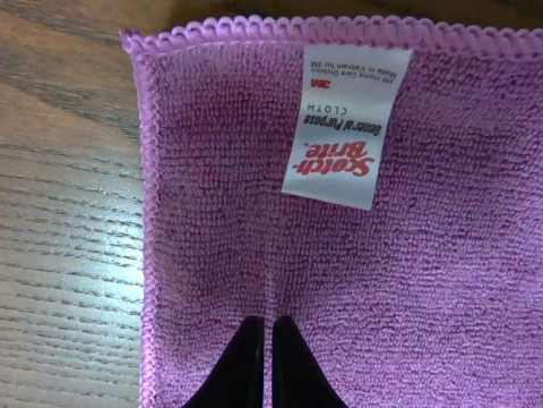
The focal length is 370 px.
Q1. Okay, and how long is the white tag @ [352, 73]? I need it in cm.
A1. around 3.7cm

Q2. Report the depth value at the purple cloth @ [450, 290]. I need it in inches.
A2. around 4.0in

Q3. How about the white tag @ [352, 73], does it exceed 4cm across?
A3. no

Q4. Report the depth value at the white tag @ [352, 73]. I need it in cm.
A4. around 8.5cm

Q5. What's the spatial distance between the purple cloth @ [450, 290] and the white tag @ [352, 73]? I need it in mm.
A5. around 66mm

